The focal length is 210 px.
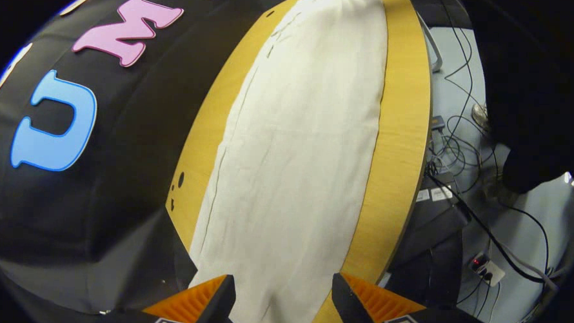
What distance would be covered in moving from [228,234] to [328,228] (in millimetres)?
180

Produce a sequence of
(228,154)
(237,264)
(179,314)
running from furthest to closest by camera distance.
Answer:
(228,154), (237,264), (179,314)

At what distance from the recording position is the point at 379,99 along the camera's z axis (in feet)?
0.66

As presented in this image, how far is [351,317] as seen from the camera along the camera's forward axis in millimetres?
85

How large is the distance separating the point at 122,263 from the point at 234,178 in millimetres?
592

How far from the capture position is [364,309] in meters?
0.08

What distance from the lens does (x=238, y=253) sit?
0.877 feet

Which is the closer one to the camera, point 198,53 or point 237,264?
point 237,264

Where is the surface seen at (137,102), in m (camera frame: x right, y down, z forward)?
(-0.504, -0.251, 0.548)

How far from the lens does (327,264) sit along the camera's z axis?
0.18 metres

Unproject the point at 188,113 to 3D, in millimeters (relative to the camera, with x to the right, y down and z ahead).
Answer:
(-378, -219, 717)

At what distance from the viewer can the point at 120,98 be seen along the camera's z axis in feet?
1.62

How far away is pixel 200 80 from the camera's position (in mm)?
689

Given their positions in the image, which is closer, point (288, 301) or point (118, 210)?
point (288, 301)

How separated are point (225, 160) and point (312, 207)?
0.734 ft

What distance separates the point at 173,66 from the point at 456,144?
1.14 m

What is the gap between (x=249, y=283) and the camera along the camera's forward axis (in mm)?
231

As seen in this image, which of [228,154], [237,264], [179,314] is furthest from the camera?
[228,154]

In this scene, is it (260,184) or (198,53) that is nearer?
(260,184)

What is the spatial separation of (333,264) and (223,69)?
0.79 m

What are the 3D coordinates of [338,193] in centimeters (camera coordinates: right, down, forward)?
(5.1, 3.6, 19.8)

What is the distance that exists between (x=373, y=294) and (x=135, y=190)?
0.79 metres

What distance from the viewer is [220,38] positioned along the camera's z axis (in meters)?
0.63
